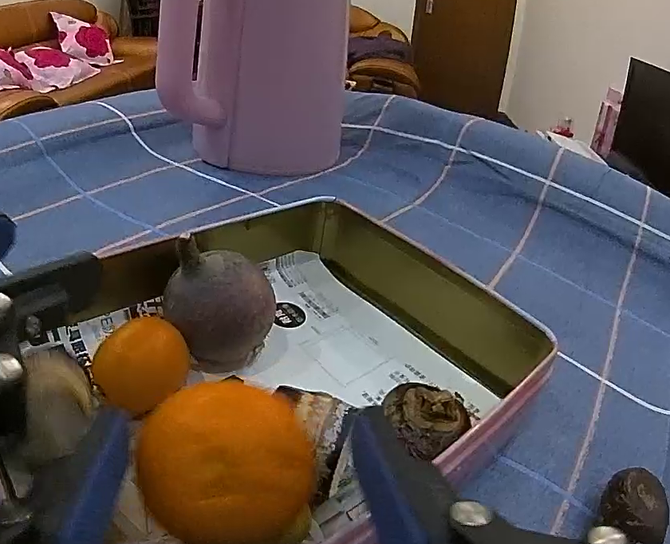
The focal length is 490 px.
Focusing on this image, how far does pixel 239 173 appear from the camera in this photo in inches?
15.53

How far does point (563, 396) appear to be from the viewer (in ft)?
0.743

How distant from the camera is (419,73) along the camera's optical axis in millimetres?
3991

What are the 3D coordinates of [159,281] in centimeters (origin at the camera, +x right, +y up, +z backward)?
(-8.0, -0.4, -21.5)

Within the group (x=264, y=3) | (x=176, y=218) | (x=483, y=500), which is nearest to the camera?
(x=483, y=500)

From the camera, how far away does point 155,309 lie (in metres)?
0.219

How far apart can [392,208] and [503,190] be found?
10.6 centimetres

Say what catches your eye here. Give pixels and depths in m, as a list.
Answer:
- desk [631, 258]: 0.337 m
- tin tray [511, 322]: 0.202 m
- dark fruit [635, 498]: 0.150 m

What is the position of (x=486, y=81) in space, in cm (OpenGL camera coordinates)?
(139.6, 165.8, -398.3)

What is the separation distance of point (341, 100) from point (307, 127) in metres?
0.047

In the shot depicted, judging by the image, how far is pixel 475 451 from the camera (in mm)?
151

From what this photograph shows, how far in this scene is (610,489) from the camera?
16.1 cm

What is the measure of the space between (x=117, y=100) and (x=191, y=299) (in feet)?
1.174

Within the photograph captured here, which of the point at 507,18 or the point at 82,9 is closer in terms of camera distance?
the point at 82,9

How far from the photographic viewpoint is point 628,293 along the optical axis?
1.052 feet

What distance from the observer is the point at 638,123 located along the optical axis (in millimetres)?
1633

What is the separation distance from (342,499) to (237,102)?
31.2 cm

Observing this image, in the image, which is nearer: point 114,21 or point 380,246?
point 380,246
